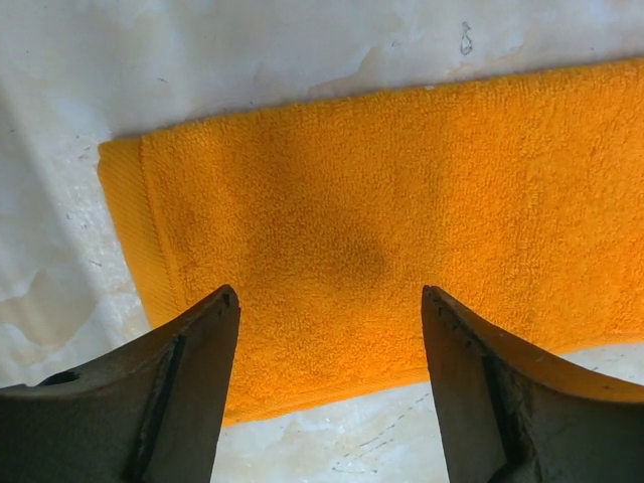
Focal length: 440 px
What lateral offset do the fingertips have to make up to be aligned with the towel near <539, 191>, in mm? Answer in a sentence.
In the left-right direction, the towel near <539, 191> is displaced from the claw by 82 mm to the right.

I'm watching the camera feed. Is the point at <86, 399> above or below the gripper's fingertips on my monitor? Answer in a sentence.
The point at <86, 399> appears below the gripper's fingertips in the image.

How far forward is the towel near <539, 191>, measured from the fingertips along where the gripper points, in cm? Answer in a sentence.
The approach depth from the fingertips to the towel near <539, 191> is about 4.2 cm.

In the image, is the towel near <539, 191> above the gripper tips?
Yes.

